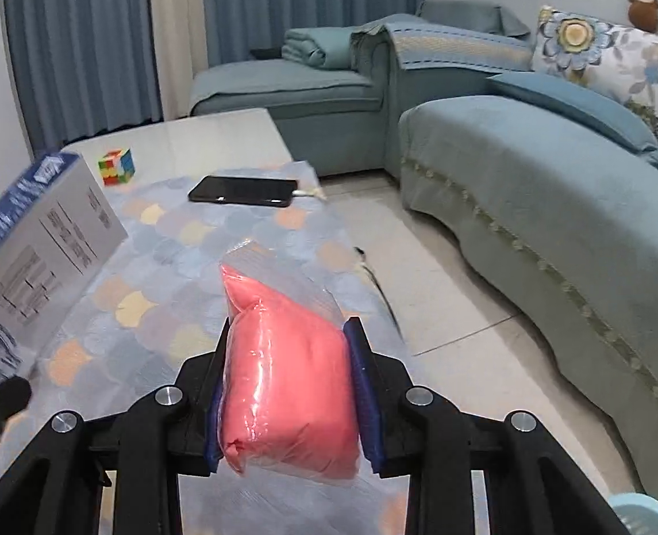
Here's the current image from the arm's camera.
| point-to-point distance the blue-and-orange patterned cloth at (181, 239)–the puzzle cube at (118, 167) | 31 centimetres. |
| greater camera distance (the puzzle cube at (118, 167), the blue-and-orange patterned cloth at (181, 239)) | The puzzle cube. |
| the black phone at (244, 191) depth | 52 centimetres. |
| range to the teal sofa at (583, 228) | 56 centimetres. |
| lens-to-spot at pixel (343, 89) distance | 117 centimetres. |
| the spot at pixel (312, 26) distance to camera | 185 centimetres. |
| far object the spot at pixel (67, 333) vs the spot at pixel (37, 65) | The spot at pixel (37, 65). |
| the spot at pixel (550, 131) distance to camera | 74 centimetres. |
